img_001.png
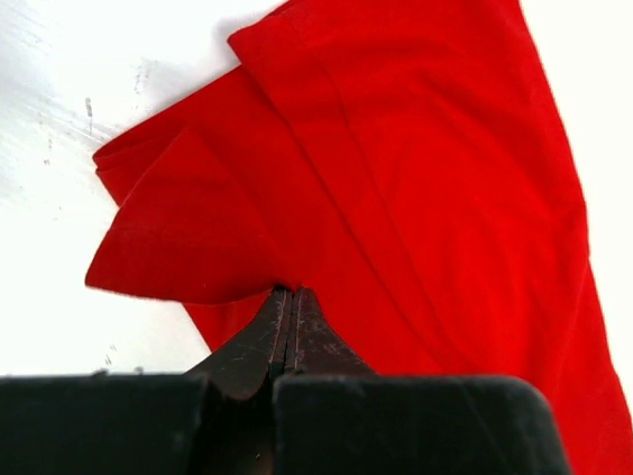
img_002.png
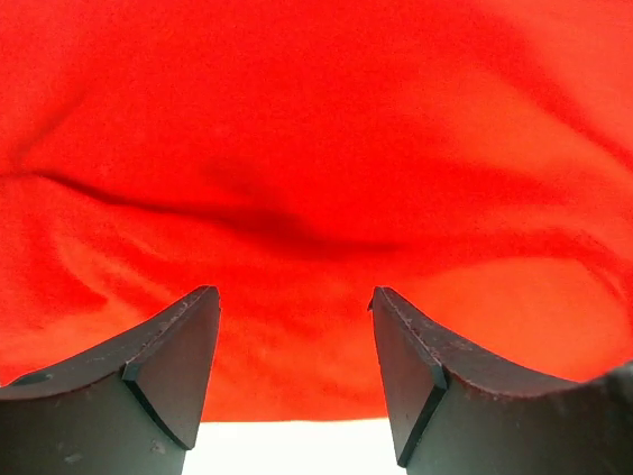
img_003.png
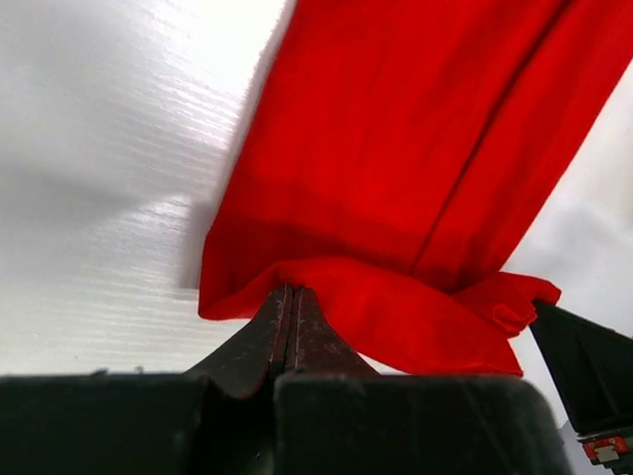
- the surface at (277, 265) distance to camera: 19.1 cm
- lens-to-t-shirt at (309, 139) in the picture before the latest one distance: 16.7 cm
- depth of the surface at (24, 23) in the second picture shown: 14.1 cm
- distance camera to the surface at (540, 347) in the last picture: 27.7 cm
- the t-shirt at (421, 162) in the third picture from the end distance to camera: 23.6 cm
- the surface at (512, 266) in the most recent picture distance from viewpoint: 33.2 cm
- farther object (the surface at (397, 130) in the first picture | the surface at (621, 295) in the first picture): the surface at (621, 295) in the first picture
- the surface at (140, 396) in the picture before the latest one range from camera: 8.3 cm
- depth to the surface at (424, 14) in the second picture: 15.0 cm
